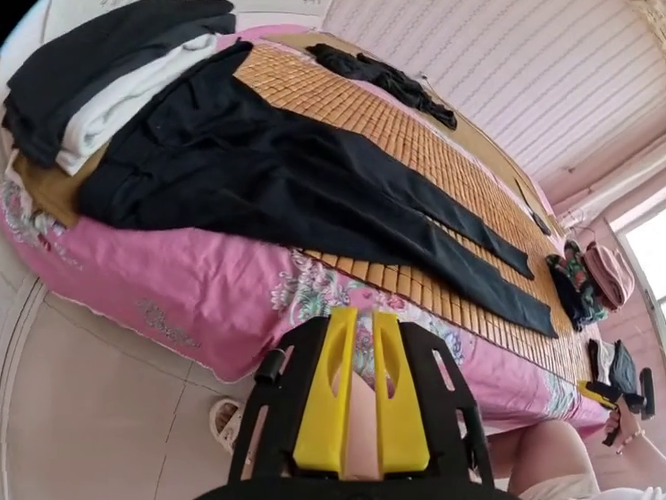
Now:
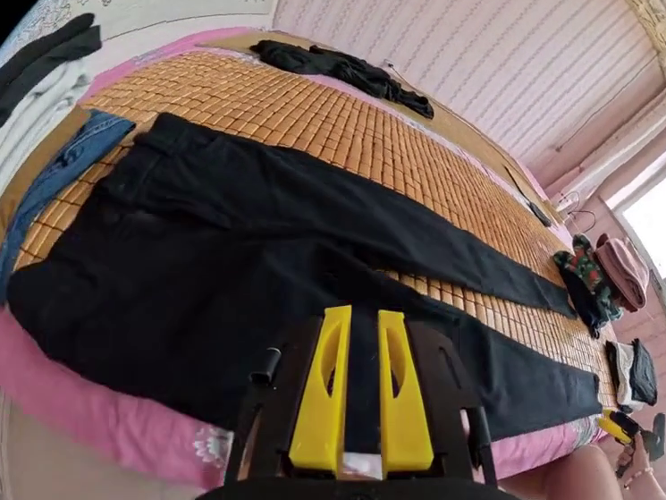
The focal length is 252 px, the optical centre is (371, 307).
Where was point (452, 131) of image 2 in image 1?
[471, 143]
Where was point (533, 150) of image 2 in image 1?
[546, 169]
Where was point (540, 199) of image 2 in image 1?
[545, 212]
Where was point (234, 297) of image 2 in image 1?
[319, 214]
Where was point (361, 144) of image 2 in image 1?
[395, 143]
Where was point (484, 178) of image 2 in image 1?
[492, 184]
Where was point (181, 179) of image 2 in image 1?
[279, 142]
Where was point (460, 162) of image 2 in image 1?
[473, 168]
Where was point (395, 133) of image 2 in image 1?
[422, 138]
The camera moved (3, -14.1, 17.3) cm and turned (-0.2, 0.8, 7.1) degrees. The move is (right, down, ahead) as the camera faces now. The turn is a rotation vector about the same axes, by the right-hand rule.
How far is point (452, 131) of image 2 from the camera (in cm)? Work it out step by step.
In image 1: (471, 143)
Lens distortion: too large to triangulate
Depth by eye ≈ 127.3 cm
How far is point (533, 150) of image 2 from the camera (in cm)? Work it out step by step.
In image 1: (546, 169)
Lens distortion: too large to triangulate
Depth by eye ≈ 204.8 cm
